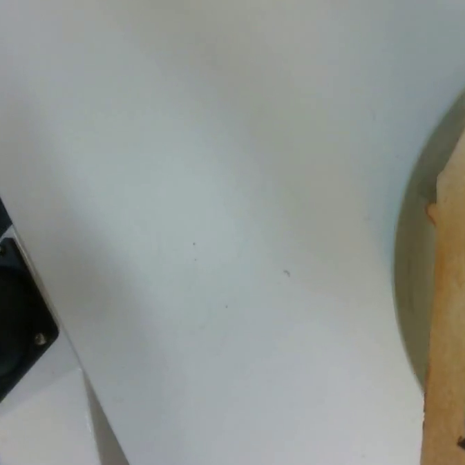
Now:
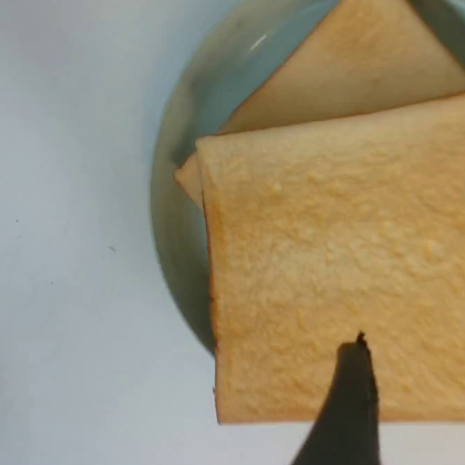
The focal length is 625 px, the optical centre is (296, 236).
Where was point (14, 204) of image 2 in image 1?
[188, 226]
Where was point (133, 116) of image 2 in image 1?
[312, 132]
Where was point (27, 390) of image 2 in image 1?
[198, 419]
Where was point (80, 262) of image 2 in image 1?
[254, 287]
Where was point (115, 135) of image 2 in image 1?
[293, 152]
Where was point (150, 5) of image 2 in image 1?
[333, 12]
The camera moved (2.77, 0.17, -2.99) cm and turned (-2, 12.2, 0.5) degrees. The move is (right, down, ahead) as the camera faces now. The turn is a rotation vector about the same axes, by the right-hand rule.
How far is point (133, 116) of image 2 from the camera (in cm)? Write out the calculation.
Same point in image 1: (312, 132)
Lens distortion: small
Without the rotation = (312, 132) rotated by (2, -12.2, -0.5) degrees = (176, 108)
Shift in x = 176 − 133 = 43 px
Pixels from centre = 176 − 296 = -120 px
Depth = (focal length × move right − pixels from centre × move ahead) ÷ shift = (625 × 2.77 − (-120) × (-2.99)) ÷ 43 = (1731.25 − 358.8) ÷ 43 = 1372.45 ÷ 43 = 31.9 cm
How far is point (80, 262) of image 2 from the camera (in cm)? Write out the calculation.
Same point in image 1: (254, 287)
Lens distortion: small
Without the rotation = (254, 287) rotated by (2, -12.2, -0.5) degrees = (117, 268)
Shift in x = 117 − 80 = 37 px
Pixels from centre = 117 − 296 = -179 px
Depth = (focal length × move right − pixels from centre × move ahead) ÷ shift = (625 × 2.77 − (-179) × (-2.99)) ÷ 37 = (1731.25 − 535.21) ÷ 37 = 1196.04 ÷ 37 = 32.3 cm
